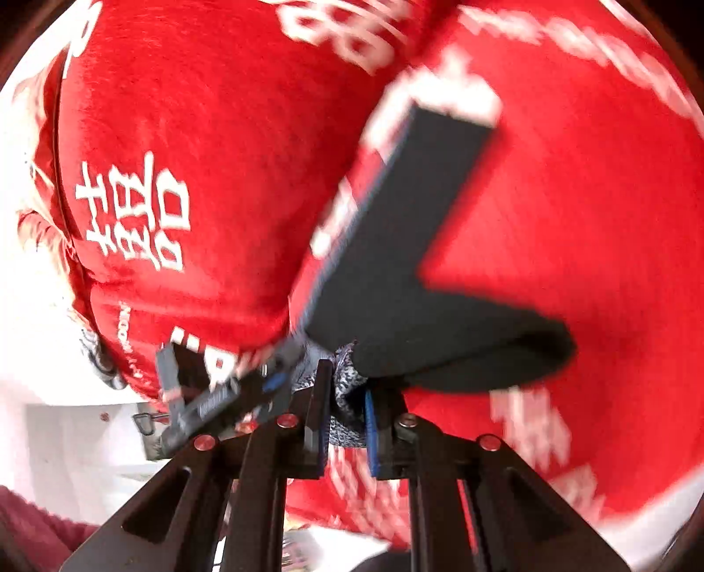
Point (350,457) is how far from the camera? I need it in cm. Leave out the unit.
29.5
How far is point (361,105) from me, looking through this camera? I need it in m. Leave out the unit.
0.281
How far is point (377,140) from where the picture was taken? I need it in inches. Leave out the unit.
10.4
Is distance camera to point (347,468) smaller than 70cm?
yes
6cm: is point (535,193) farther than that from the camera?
yes
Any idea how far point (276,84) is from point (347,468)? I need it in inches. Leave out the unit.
18.7
